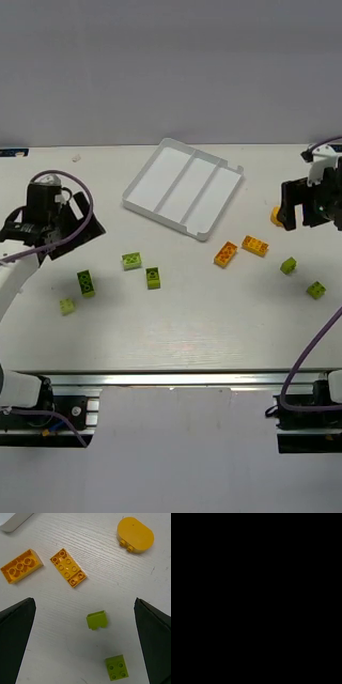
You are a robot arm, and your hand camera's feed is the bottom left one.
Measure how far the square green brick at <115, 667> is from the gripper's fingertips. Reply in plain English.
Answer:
Estimated at 206 millimeters.
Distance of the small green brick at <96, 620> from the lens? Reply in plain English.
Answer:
The camera is 298 millimeters from the small green brick at <96, 620>.
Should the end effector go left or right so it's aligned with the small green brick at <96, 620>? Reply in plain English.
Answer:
Right, I think.
